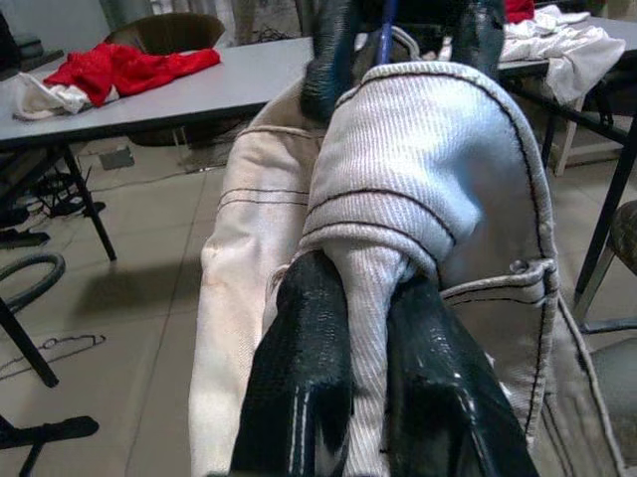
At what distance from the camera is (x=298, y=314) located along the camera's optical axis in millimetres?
65

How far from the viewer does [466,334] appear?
0.212 feet

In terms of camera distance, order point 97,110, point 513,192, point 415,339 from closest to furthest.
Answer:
point 415,339 → point 513,192 → point 97,110

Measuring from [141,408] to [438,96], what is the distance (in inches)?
43.14

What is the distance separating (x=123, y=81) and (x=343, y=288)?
94.8 centimetres

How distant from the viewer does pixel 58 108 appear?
2.552 ft

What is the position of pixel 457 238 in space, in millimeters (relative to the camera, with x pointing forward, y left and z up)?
(78, -26, 0)

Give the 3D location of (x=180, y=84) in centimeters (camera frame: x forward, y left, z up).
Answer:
(89.2, 30.9, 33.8)

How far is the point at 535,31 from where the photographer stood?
0.914 meters

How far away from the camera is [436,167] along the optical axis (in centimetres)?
7.5

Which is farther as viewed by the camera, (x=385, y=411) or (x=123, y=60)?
(x=123, y=60)

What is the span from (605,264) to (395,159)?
1126 millimetres

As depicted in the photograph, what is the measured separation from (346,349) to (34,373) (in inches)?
52.18

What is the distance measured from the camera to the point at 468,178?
0.082 meters

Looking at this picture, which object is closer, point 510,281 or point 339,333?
point 339,333

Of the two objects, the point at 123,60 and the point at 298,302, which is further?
the point at 123,60

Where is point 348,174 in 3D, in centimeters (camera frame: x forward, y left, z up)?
(7.8, -0.5, 1.2)

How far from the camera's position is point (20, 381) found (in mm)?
1067

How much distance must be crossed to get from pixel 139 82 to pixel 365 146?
0.956 m

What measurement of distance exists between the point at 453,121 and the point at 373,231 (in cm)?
2.8

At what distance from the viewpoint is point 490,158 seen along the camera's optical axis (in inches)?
3.21

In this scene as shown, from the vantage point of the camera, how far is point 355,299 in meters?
0.068

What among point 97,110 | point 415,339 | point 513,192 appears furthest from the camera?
point 97,110
